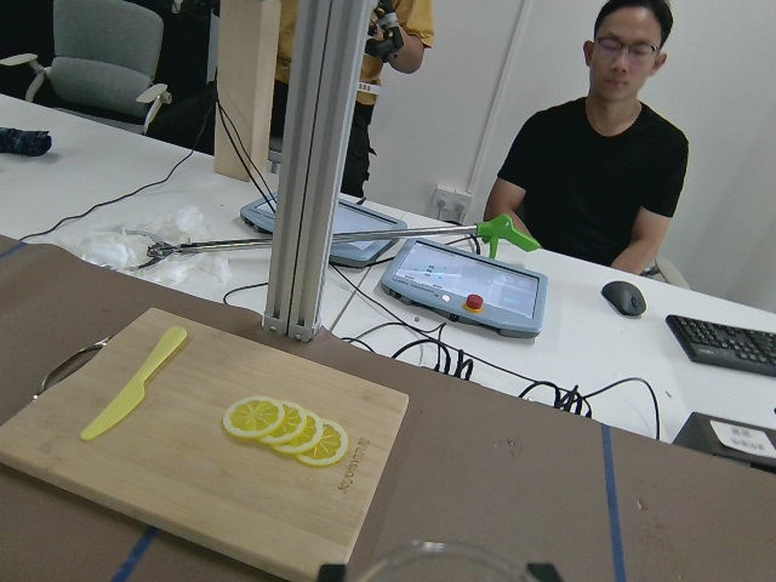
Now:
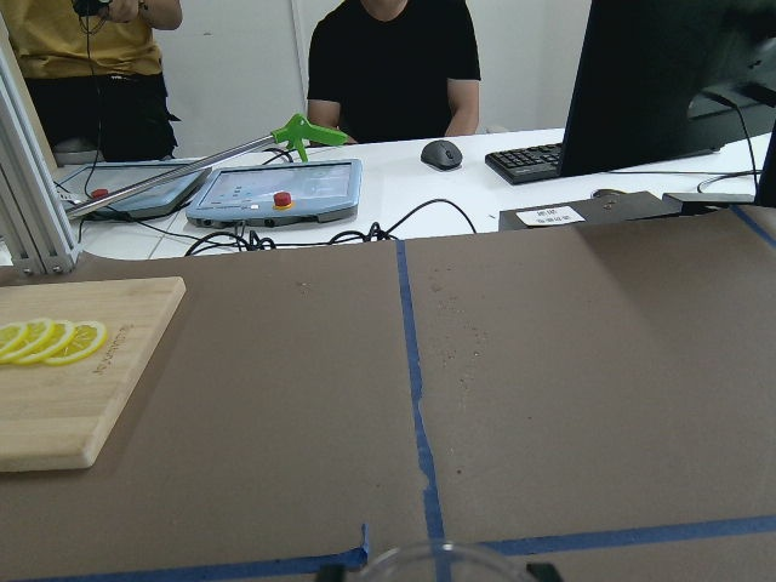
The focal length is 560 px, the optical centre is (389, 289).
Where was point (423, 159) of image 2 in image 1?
[604, 293]
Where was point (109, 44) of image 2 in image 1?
hidden
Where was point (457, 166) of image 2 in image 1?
[637, 316]
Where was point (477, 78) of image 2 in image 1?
[669, 215]
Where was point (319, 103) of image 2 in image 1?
[507, 184]
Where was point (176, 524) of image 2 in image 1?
out of view
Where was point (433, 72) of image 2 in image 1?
[629, 196]
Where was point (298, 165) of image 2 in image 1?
[489, 261]
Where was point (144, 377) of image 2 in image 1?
[373, 504]
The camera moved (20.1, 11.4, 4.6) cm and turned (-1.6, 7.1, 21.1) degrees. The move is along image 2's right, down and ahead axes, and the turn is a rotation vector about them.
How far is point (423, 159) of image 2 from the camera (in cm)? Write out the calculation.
Same point in image 1: (604, 293)
Lens distortion: small
Without the rotation = (604, 293) rotated by (1.6, -7.1, -21.1) degrees = (514, 215)
Disparity in x = 514 − 423 = 91 px
Pixels from centre = 514 − 389 = 125 px
Depth = (focal length × move right − pixels from centre × move ahead) / disparity = (560 × 20.1 − 125 × 4.6) / 91 = (11256 − 575) / 91 = 10681 / 91 = 117.4 cm
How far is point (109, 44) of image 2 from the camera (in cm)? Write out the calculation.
Same point in image 1: hidden, so can't triangulate
Depth ≈ 151.5 cm
